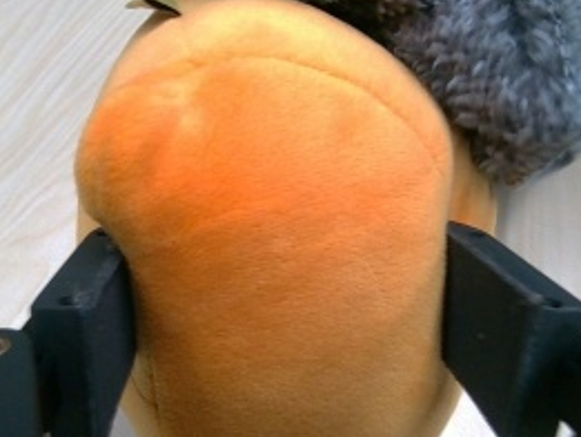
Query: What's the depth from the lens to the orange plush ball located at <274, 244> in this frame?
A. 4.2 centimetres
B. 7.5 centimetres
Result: B
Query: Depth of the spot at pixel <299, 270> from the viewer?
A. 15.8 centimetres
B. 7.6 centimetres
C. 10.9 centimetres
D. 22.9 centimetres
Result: B
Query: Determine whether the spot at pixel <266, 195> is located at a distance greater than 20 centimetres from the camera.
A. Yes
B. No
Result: B
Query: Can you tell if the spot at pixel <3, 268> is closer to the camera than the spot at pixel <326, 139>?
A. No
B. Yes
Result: A
